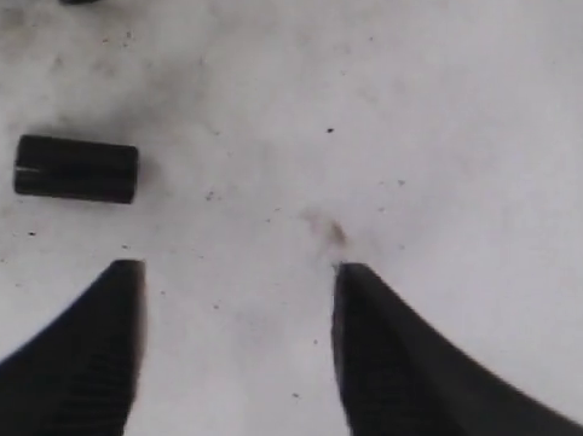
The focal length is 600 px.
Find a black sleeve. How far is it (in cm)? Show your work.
Position in the image: (75, 169)
Endpoints: (15, 163), (137, 175)
Apparent size = √((137 - 15)² + (175 - 163)²) = 123 px
Actual size ≈ 3.4 cm
Depth = focal length · actual size / apparent size = 600 · 3.4 / 123 = 16.6 cm
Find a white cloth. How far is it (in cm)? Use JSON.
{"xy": [420, 52], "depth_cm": 22.4}
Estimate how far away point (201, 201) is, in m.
0.20
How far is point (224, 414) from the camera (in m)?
0.20
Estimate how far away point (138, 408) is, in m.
0.07
